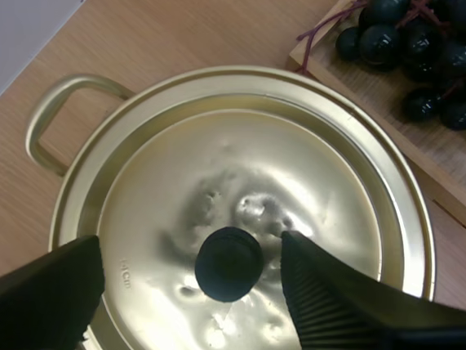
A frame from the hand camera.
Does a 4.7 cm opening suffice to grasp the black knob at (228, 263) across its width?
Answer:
Yes
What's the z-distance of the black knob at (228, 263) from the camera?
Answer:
Roughly 11.5 cm
